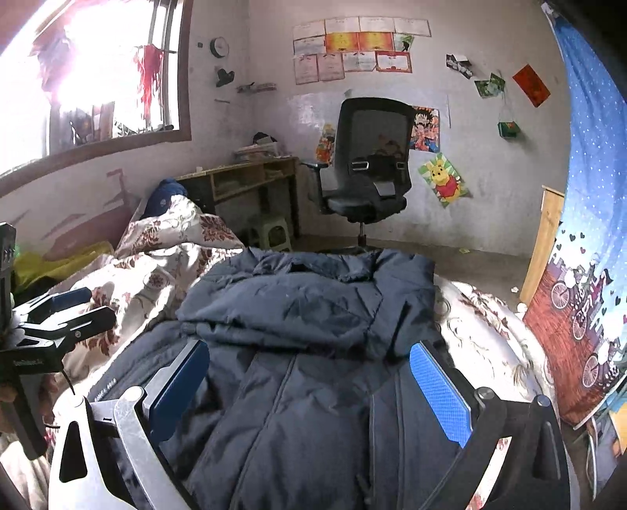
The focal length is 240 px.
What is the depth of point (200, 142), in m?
1.26
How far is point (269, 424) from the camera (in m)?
0.25
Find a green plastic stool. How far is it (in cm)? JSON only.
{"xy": [269, 232], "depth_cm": 166.6}
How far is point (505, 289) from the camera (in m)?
1.22
